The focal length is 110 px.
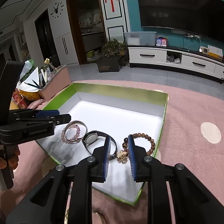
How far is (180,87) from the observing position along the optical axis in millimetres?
1087

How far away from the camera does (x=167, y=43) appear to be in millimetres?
1342

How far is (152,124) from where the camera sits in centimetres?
23.6

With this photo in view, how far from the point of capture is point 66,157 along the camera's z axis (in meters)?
0.208

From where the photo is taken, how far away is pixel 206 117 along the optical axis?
0.684 ft

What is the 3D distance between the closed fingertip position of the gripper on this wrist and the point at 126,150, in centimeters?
7.7

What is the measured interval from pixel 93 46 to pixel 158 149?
3501mm

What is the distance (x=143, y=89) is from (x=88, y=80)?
325 millimetres

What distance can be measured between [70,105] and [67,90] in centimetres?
4.8

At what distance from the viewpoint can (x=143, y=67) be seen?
1.619 metres

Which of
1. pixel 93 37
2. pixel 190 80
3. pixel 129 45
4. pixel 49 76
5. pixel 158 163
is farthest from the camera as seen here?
pixel 93 37

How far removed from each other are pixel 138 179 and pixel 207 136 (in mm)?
235

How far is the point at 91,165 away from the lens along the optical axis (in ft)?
0.236

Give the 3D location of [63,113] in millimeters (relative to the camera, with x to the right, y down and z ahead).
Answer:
(-151, 4, 307)

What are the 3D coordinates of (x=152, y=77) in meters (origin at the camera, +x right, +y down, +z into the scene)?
(0.548, -0.474, 1.336)

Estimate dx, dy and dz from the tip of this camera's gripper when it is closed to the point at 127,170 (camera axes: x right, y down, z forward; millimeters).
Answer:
(16, 69, 40)

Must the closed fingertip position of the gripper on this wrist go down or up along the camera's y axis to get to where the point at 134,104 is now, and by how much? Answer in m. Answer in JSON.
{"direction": "up", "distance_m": 0.056}

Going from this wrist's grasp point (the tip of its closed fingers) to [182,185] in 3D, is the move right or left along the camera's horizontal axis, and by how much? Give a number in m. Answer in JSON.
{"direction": "right", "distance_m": 0.031}

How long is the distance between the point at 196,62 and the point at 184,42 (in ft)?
1.456

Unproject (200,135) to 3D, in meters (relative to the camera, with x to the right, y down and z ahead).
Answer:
(0.204, 0.057, 0.178)

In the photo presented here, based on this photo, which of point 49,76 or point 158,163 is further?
point 49,76

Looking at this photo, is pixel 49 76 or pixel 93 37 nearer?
pixel 49 76

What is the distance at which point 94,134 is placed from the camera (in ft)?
0.697

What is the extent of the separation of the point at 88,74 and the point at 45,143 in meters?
1.767

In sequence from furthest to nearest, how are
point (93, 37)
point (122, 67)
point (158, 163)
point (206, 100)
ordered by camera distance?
1. point (93, 37)
2. point (122, 67)
3. point (206, 100)
4. point (158, 163)

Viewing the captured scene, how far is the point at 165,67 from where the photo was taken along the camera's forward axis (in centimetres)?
142.0
